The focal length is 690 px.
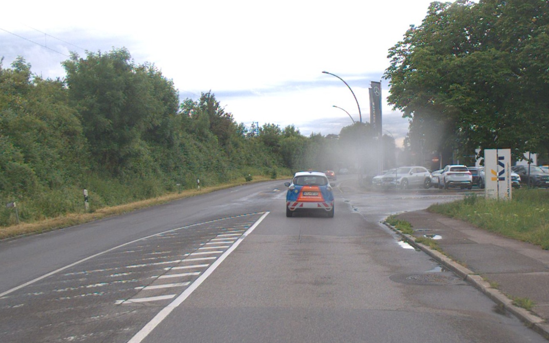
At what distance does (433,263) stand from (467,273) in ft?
4.87

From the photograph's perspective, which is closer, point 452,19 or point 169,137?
point 452,19

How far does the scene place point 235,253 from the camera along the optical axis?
514 inches

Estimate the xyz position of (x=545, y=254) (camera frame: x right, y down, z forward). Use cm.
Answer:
(459, 134, 1137)

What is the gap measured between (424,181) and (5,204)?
1318 inches

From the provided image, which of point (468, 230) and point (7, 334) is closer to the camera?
point (7, 334)

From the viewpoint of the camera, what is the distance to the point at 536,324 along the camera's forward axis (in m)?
6.99

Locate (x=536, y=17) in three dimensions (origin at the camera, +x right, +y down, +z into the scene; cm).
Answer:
(982, -554, 2525)

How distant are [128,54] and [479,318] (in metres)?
38.2

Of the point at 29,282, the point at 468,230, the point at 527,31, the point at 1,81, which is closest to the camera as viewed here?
the point at 29,282

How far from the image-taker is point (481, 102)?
25417 mm

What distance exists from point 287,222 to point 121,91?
73.6ft

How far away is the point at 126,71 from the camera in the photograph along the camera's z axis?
4328 cm

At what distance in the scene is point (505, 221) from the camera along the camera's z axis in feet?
56.9

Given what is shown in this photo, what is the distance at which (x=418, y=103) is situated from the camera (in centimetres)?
2617

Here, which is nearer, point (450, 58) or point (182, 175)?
point (450, 58)

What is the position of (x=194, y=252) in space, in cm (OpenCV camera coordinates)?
(-153, 147, 1331)

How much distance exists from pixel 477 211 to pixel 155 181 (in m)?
32.8

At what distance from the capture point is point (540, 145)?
2514 cm

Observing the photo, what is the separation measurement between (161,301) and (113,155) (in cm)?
3593

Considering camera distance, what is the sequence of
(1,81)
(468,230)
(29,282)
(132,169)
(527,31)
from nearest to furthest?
(29,282) → (468,230) → (527,31) → (1,81) → (132,169)

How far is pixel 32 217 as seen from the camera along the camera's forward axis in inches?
1003

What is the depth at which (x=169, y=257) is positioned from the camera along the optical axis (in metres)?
12.6
